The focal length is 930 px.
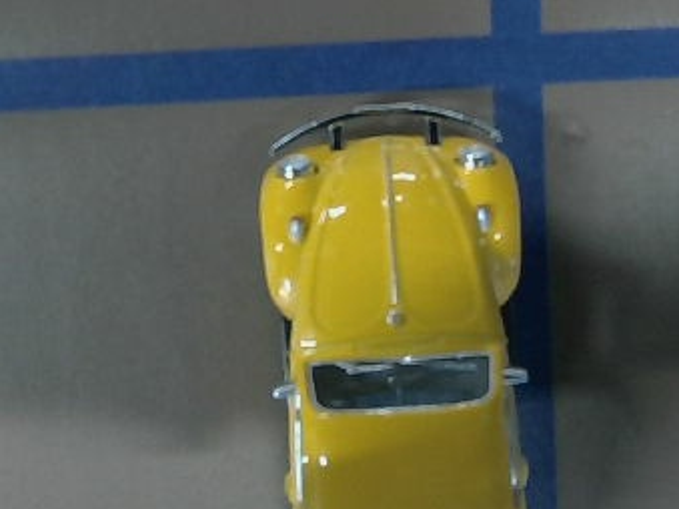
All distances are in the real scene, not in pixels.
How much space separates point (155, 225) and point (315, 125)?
3.9 centimetres

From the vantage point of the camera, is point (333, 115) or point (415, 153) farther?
point (333, 115)

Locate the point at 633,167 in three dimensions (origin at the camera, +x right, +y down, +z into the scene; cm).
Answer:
(6.1, -1.8, 18.7)

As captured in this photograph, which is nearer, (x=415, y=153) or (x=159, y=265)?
(x=415, y=153)

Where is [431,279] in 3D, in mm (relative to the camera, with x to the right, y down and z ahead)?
(16, 4, 162)

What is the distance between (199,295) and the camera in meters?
0.197

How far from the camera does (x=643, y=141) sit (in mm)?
186

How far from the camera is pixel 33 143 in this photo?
19.2 centimetres

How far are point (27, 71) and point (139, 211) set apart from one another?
0.114 feet

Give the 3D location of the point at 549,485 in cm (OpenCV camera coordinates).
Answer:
(4.6, 5.0, 20.0)

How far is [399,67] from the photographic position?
0.611 feet

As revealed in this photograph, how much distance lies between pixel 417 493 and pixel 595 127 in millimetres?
82

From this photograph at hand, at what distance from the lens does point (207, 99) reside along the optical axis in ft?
0.620

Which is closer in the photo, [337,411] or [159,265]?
[337,411]

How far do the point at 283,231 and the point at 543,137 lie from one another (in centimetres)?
5.8

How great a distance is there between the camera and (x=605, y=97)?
0.185m

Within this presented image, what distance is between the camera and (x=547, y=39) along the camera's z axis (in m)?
0.184

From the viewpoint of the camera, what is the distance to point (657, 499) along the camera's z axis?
0.200 meters

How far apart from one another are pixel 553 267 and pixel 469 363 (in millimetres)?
43

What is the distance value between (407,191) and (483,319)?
1.04 inches

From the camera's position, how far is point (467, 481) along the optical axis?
0.158 meters
